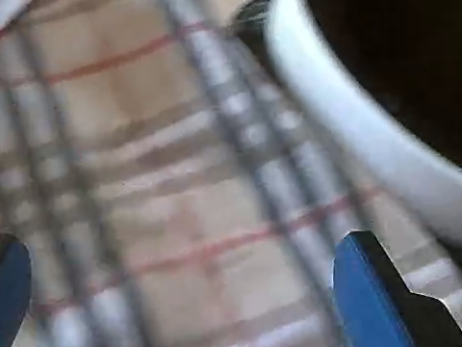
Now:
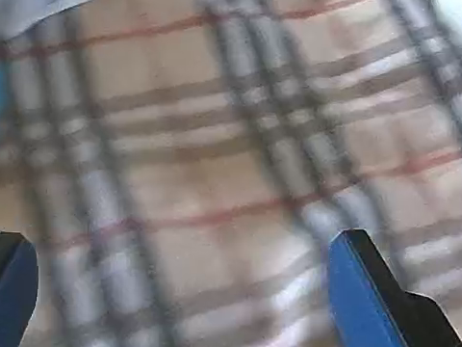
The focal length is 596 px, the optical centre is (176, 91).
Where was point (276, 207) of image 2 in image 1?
hidden
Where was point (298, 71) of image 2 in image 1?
[66, 147]
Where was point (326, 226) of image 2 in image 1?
[74, 342]
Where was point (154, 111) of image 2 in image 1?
out of view
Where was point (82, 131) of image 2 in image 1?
out of view
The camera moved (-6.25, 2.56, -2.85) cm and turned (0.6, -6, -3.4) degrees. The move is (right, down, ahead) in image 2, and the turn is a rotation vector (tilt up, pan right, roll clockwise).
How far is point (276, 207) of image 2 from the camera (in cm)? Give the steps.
Match in image 1: hidden, so can't triangulate
Depth by eye ≈ 18.5 cm
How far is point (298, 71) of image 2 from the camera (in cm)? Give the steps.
Match in image 1: (66, 147)
Lens distortion: small
With the camera's turn undone = (66, 147) rotated by (-0.6, 6, 3.4) degrees = (126, 148)
Parallax in x = 126 - 298 = -172 px
Pixels from centre = 126 - 176 = -50 px
Depth = (focal length · move right - pixels from centre · move ahead) / parallax = (596 · (-6.25) - (-50) · (-2.85)) / (-172) = (-3725 - 142.5) / (-172) = -3867.5 / (-172) = 22.5 cm
